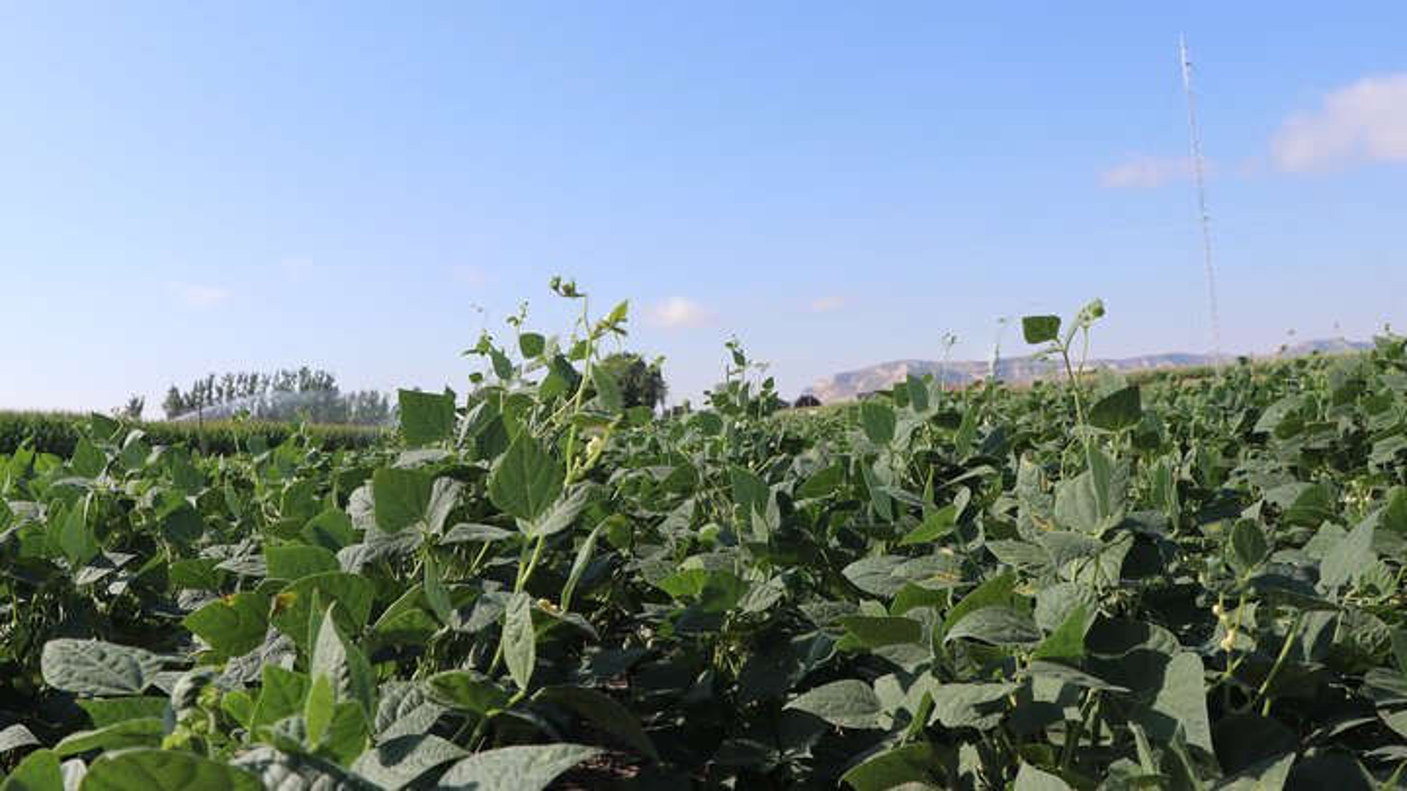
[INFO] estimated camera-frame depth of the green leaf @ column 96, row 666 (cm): 83.8
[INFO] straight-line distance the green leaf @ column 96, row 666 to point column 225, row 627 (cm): 9.8
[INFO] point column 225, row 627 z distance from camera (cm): 84.7
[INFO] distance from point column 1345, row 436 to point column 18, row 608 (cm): 111.9
